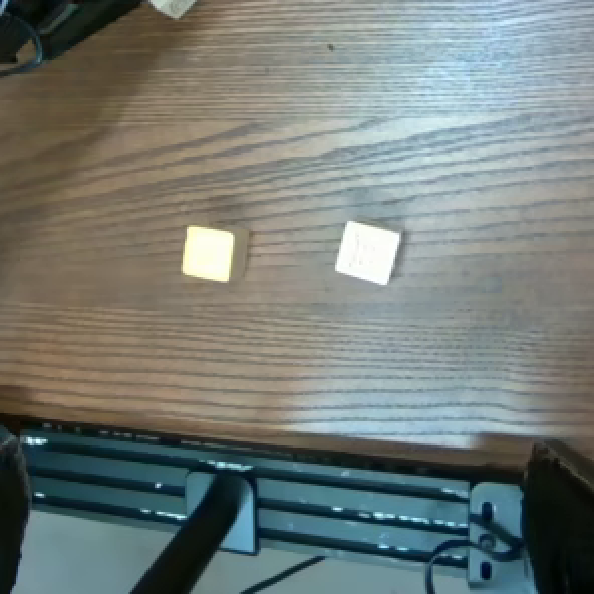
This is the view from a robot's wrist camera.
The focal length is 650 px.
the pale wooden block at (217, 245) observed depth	0.385 m
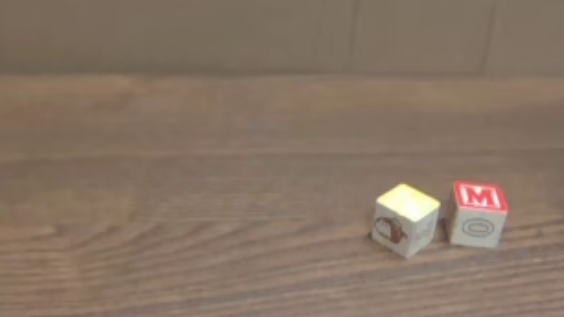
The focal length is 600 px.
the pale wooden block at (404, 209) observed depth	0.371 m
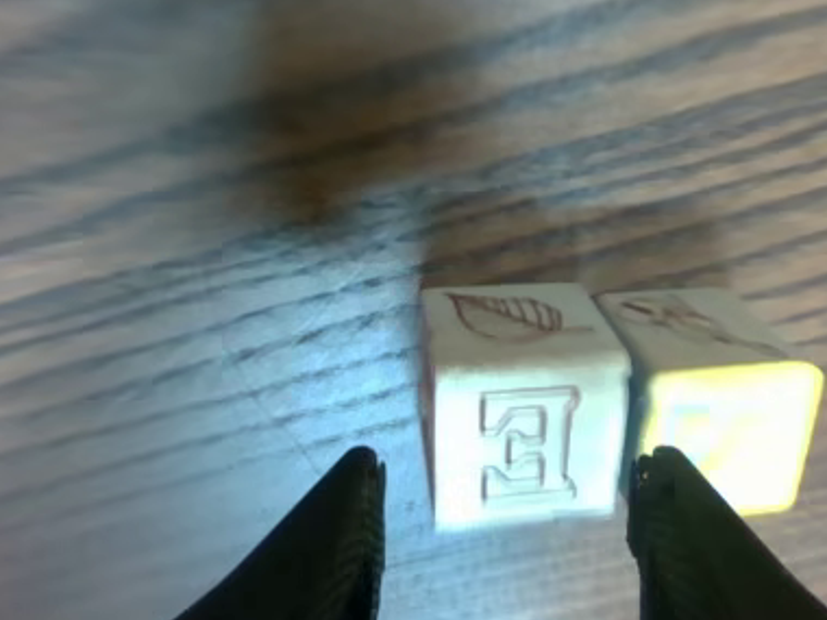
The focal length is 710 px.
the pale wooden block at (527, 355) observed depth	0.107 m
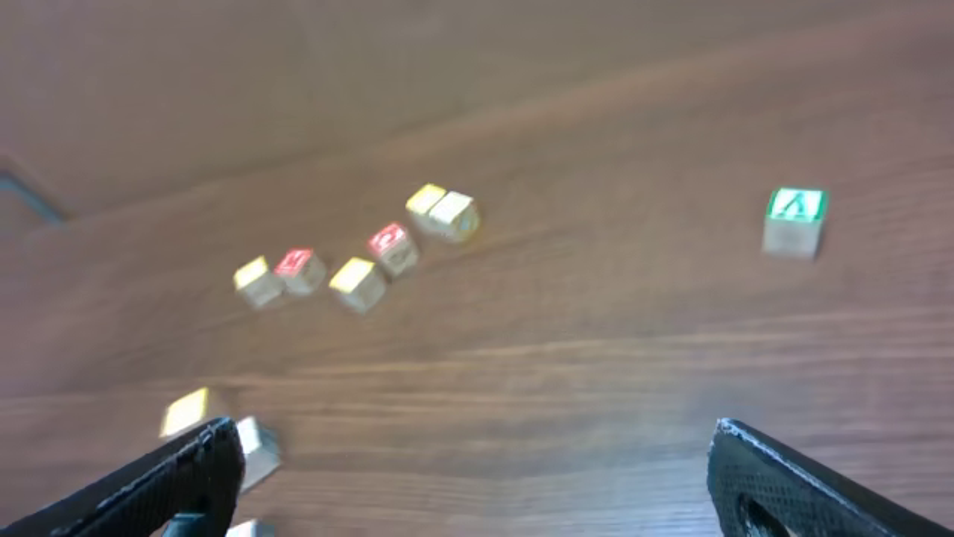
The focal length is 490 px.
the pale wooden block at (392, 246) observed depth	0.421 m
